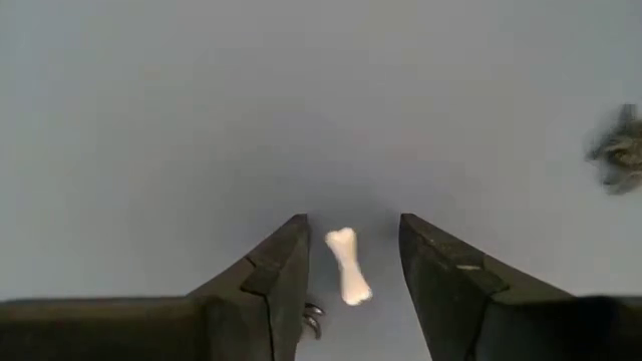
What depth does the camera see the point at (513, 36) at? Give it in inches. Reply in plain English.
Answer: In camera coordinates, the point at (513, 36) has a depth of 4.2 inches.
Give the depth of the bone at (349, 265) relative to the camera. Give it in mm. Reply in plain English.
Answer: The bone at (349, 265) sits 108 millimeters from the camera.
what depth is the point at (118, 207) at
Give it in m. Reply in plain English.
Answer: In camera coordinates, the point at (118, 207) has a depth of 0.104 meters.
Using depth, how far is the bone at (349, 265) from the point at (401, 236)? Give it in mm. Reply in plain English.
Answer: The Euclidean distance from the bone at (349, 265) to the point at (401, 236) measures 20 millimeters.
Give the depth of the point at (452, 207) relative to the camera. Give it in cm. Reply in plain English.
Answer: The depth of the point at (452, 207) is 11.1 centimeters.
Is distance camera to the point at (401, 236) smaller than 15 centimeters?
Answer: Yes.
